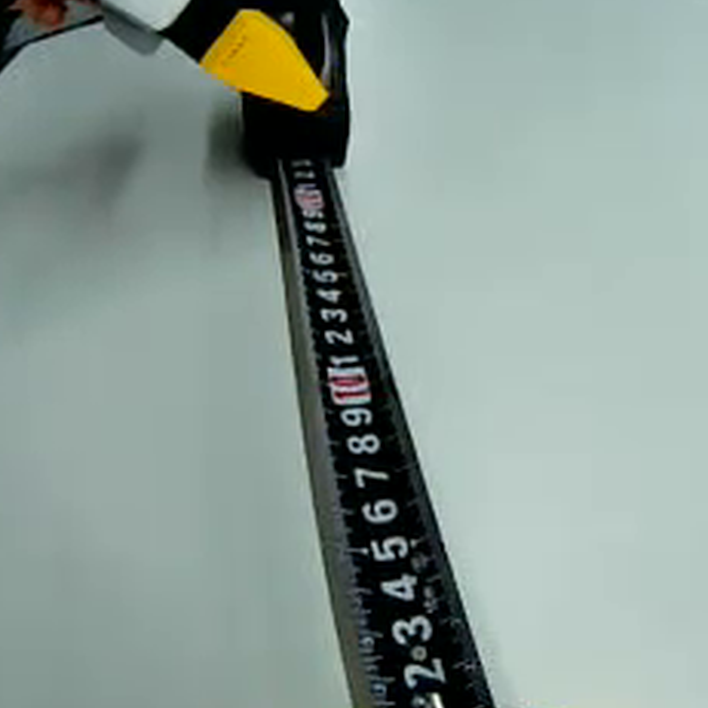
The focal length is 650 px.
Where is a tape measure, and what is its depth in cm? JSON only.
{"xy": [399, 614], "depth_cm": 12.7}
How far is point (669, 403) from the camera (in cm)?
18.9
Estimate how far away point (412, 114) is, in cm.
29.9
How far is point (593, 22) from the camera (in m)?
0.43
